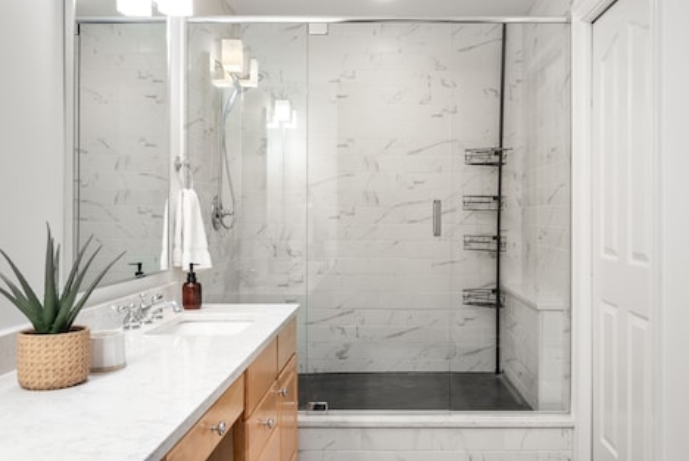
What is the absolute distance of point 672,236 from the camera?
1825 millimetres

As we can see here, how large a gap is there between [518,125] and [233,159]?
152 cm

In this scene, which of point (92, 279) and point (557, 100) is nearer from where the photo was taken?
point (92, 279)

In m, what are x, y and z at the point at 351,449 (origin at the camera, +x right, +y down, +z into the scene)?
(0.04, 1.04, 2.94)

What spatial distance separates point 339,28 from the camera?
3.03 metres

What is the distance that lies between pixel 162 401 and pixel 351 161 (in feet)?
6.73

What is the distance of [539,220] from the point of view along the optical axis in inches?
125

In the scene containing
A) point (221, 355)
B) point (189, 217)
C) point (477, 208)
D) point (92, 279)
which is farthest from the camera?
point (477, 208)

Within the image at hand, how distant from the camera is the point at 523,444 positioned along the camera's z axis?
9.46 feet

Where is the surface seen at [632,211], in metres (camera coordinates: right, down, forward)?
(1.12, -0.07, 2.30)

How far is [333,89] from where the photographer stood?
3.16 m

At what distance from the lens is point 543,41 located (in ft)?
9.92

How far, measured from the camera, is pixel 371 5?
3.73 metres

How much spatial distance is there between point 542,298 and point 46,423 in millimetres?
2488

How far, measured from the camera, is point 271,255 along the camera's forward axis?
3139 millimetres

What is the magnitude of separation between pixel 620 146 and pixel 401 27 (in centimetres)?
125

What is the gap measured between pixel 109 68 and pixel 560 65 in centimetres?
208

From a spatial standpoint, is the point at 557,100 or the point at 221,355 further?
the point at 557,100

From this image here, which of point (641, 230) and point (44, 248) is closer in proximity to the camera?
point (44, 248)

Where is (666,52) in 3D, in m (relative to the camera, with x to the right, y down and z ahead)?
(1.02, -0.56, 1.84)

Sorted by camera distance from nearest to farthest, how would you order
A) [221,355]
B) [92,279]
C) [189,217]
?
[221,355] < [92,279] < [189,217]

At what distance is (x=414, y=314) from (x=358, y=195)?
0.72 metres

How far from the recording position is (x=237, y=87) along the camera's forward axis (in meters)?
3.08
